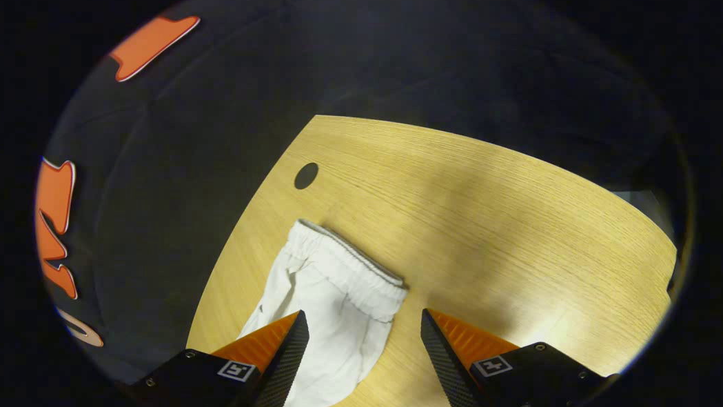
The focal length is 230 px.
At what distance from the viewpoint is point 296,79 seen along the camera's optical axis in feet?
1.173

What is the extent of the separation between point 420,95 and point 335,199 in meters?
0.382

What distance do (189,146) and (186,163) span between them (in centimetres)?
3.3

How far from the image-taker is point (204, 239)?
375mm

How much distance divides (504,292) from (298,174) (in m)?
0.350

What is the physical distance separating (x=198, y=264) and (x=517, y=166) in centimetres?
58.9

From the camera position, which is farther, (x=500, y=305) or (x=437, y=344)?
(x=500, y=305)

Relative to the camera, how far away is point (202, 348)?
32.5 centimetres

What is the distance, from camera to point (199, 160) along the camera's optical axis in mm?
301

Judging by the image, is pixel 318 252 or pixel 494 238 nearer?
pixel 494 238

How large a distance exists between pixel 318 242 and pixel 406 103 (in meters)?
0.445

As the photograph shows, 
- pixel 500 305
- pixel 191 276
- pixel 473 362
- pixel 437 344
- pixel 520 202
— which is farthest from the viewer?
pixel 191 276

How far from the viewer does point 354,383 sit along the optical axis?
0.144 m

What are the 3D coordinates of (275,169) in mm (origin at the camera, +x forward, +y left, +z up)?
(438, 181, 84)

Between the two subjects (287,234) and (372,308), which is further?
(287,234)

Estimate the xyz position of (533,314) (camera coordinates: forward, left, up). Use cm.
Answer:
(10.9, -13.3, -9.1)

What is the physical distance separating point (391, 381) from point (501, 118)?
62.8cm

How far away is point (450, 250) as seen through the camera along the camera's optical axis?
17.6cm

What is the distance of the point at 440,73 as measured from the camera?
41.9 centimetres

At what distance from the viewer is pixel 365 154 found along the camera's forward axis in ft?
0.980

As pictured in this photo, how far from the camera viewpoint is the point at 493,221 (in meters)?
0.166

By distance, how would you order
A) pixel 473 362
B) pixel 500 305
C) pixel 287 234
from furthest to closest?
pixel 287 234 → pixel 500 305 → pixel 473 362

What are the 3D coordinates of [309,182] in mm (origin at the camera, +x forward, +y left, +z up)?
(340, 82, 38)
